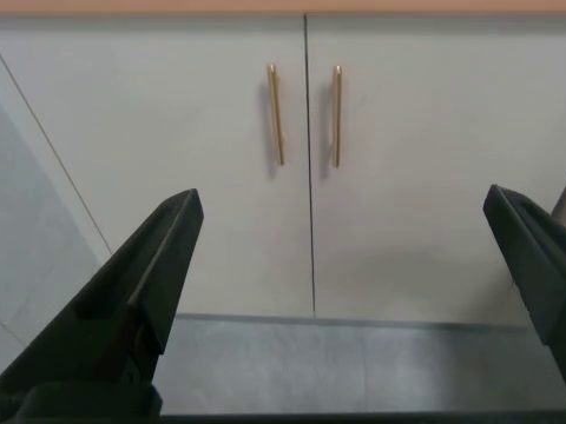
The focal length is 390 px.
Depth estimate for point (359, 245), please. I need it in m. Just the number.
0.590
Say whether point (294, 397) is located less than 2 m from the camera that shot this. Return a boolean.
True
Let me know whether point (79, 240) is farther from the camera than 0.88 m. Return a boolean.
False
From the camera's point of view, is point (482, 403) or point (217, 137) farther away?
point (482, 403)
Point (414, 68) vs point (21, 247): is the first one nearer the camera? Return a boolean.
True
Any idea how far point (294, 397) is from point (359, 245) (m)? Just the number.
0.399
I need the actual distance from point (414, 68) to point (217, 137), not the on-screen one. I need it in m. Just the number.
0.247
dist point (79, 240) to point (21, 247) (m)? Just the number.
0.105
